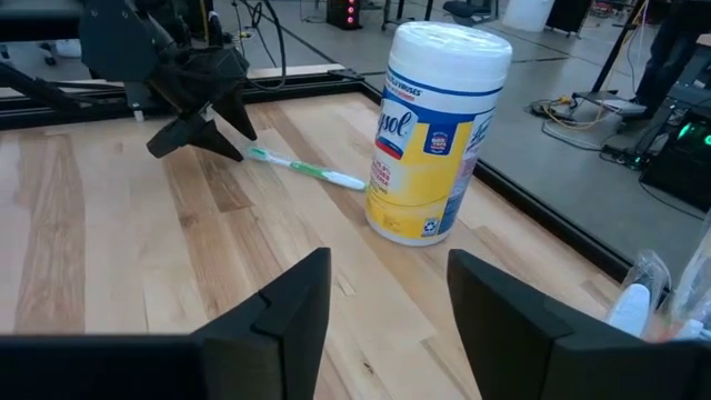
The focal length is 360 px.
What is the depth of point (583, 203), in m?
2.149
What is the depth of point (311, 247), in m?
0.389
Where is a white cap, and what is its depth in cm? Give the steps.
Position in the image: (450, 56)
Endpoints: (392, 43), (507, 69)
Span in pixels = √((507 - 392)² + (69 - 43)²) = 118 px
True span ≈ 10.0 cm
Distance = focal length × true span / span in pixels = 360 × 10.0 / 118 = 30.5 cm
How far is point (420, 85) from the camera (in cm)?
30.1
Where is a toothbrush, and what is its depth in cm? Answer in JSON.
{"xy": [258, 153], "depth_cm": 50.8}
